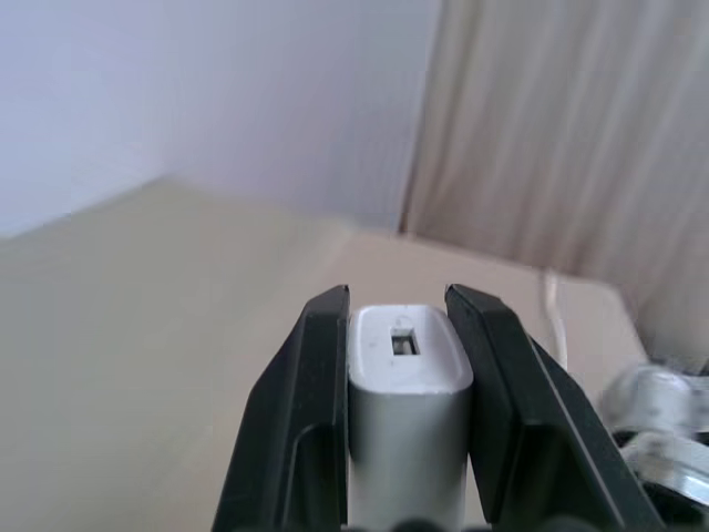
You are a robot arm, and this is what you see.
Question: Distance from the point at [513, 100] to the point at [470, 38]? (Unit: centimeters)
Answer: ~19.4 centimeters

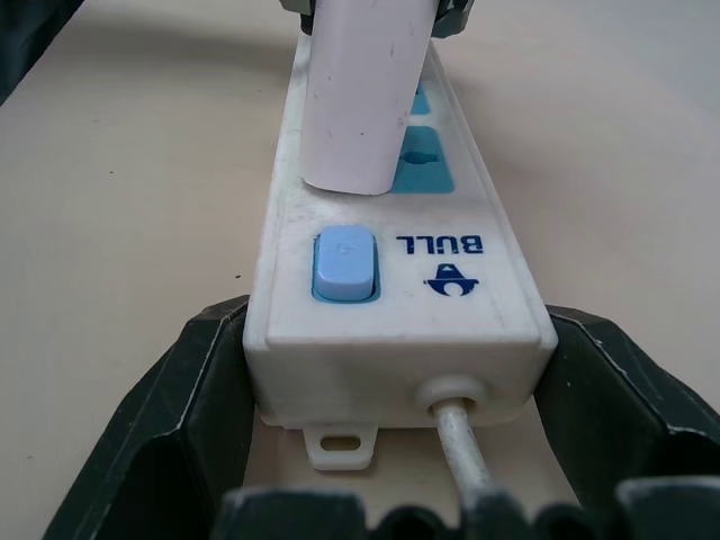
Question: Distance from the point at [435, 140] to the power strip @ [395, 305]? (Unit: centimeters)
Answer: ~6.2 centimeters

